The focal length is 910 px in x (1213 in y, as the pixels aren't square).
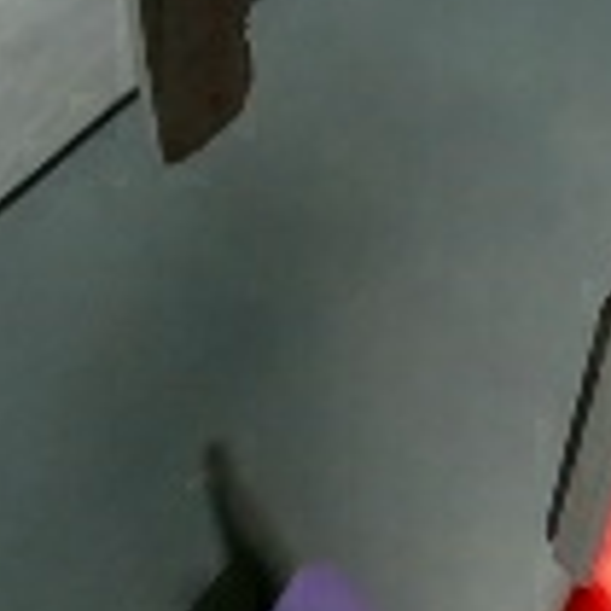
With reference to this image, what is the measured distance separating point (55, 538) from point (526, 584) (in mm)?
179

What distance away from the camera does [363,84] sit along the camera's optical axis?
438mm

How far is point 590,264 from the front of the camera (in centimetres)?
39.1

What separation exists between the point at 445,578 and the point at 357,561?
33 mm

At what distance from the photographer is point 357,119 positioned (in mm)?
430

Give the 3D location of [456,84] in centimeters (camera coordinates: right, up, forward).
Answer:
(7.1, 7.7, 43.7)

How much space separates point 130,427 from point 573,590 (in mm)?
176

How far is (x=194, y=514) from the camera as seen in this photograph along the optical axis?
346 mm

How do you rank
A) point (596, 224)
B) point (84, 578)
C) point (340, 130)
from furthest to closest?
point (340, 130) → point (596, 224) → point (84, 578)

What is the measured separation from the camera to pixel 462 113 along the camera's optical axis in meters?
0.429

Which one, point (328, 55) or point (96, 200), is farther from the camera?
point (328, 55)

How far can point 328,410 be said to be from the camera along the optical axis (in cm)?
36.4

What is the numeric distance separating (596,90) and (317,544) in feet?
0.708

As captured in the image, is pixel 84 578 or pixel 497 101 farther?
pixel 497 101

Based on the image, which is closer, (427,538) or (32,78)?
(427,538)

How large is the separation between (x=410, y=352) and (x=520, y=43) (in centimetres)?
14.3

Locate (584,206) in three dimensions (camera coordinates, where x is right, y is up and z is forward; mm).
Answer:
(123, 32, 404)

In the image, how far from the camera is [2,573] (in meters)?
0.338

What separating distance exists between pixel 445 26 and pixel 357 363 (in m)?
0.150

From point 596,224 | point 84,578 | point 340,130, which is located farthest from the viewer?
point 340,130

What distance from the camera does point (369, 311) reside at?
38.4 cm

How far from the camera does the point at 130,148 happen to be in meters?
0.425

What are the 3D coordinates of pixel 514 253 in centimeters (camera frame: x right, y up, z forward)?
(9.0, 1.6, 39.5)
